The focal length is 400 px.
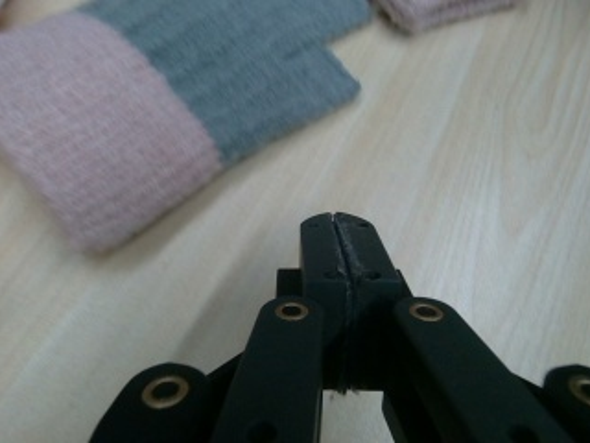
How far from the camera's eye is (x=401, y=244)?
14.0 cm

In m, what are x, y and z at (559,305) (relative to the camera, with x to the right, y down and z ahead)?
(0.093, 0.030, 0.139)

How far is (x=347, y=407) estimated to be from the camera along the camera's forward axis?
0.117m

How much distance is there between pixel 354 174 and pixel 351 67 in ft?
0.169

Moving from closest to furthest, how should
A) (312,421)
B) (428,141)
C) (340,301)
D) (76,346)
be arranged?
1. (312,421)
2. (340,301)
3. (76,346)
4. (428,141)

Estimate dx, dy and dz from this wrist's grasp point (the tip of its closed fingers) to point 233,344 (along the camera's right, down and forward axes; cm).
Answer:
(-2.9, 3.0, 0.9)

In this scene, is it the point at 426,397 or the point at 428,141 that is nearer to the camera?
the point at 426,397

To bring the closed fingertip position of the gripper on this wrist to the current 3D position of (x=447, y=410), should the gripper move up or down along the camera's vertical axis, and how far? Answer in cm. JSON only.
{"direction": "down", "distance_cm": 1.7}

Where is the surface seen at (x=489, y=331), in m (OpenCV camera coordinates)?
(0.065, 0.037, 0.133)

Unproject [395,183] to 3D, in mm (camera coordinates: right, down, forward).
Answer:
(38, -14, 150)

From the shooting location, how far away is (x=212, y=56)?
0.157 meters

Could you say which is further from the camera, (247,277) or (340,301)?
(247,277)

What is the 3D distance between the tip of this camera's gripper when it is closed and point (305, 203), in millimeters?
33

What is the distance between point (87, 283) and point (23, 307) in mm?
19

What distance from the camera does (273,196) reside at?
0.465ft

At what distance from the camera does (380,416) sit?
0.389 ft

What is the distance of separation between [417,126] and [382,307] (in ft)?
0.342

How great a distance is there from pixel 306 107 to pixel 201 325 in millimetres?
86

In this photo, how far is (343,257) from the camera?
8.7cm

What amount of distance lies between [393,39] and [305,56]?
46mm

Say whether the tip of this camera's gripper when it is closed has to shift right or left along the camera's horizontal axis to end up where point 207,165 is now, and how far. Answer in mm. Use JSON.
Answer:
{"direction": "left", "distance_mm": 41}

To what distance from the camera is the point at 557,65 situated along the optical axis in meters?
0.184

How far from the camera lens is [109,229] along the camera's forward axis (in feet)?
0.412

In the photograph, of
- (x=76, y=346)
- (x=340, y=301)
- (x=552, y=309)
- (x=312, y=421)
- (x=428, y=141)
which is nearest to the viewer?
(x=312, y=421)

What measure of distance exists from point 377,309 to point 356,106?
0.105 m

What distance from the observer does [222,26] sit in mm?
164

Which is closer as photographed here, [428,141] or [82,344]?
[82,344]
